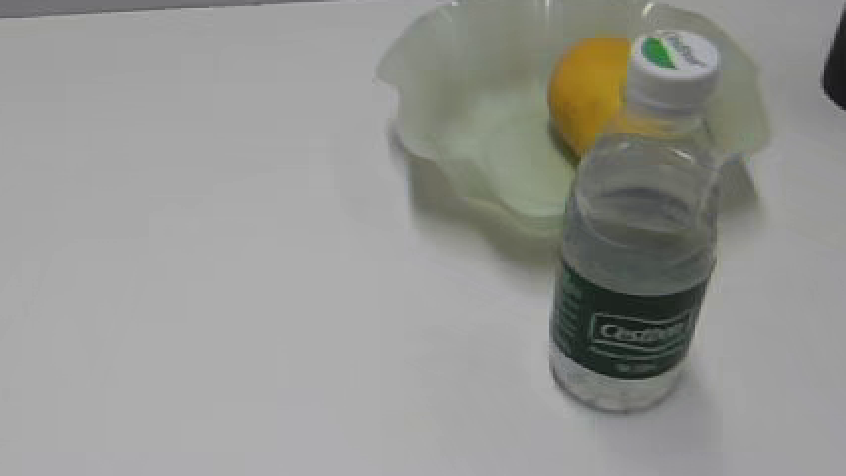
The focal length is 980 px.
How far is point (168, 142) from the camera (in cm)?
58.3
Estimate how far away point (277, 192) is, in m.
0.551
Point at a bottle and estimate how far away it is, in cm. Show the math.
Pixel: (639, 236)
Endpoints: (568, 210), (716, 230)
Apparent size = sqrt((716 - 568)^2 + (230 - 210)^2) = 149 px
Actual size: about 5.7 cm
Depth = focal length * actual size / apparent size = 980 * 5.7 / 149 = 37.5 cm
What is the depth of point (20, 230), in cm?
52.9
